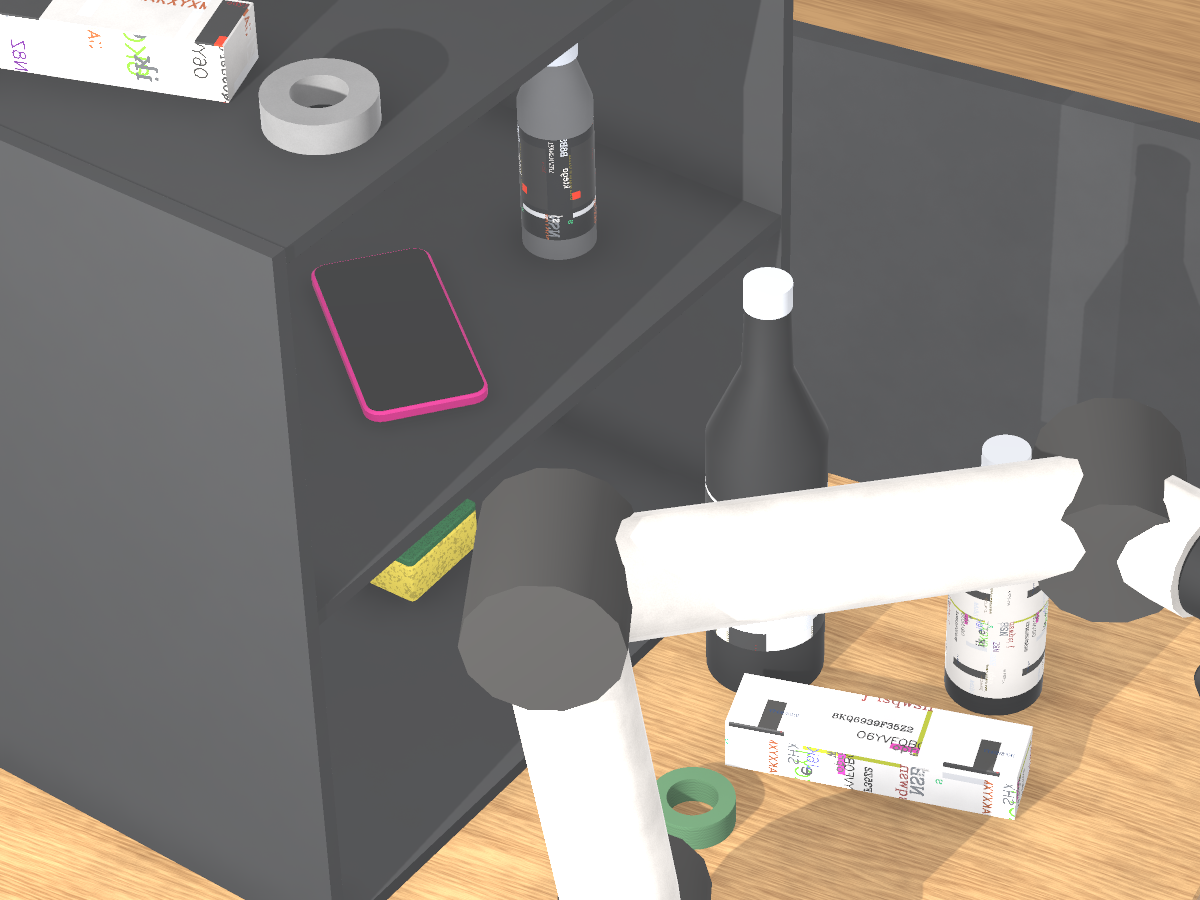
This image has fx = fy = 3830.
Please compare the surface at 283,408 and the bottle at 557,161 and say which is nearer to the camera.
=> The surface at 283,408.
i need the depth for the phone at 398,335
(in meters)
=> ~2.30 meters.
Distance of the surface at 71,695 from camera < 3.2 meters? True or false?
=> True.
